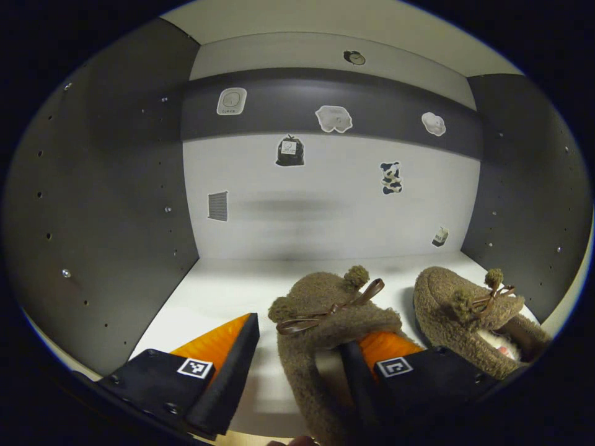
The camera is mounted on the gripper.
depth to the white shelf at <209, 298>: 21.8 cm
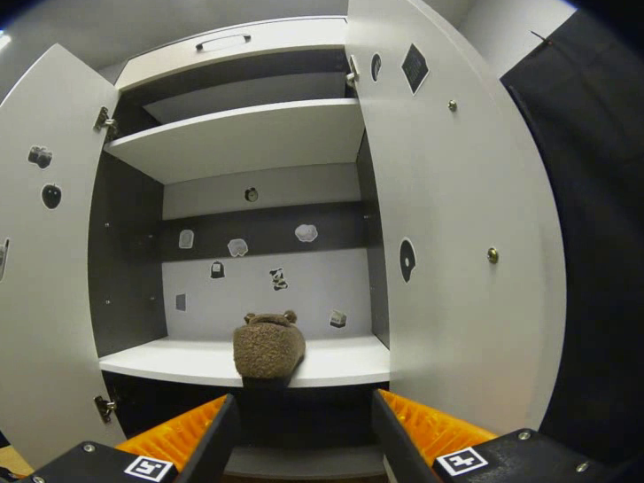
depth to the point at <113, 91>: 37.3 cm
